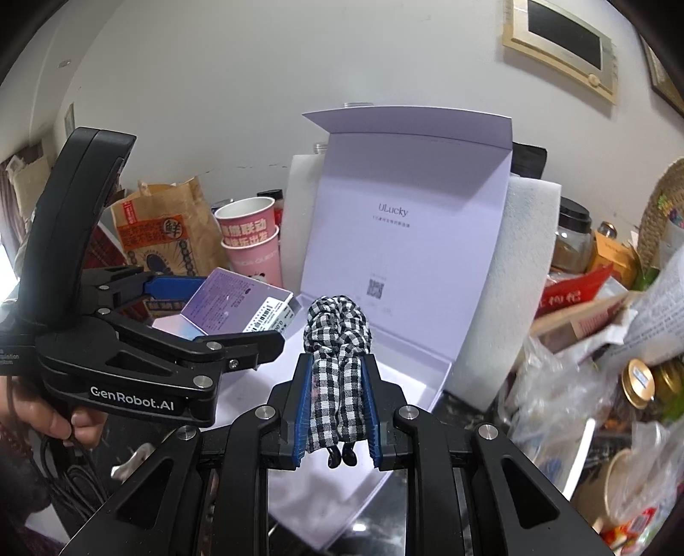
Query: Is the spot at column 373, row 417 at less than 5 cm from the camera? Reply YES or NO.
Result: NO
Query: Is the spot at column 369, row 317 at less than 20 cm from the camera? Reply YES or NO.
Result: NO
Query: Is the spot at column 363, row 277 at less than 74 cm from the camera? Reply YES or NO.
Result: YES
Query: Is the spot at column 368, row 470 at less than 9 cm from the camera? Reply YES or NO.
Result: NO
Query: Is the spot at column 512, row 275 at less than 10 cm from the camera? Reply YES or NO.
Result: NO
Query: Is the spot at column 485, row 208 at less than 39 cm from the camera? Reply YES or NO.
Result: YES
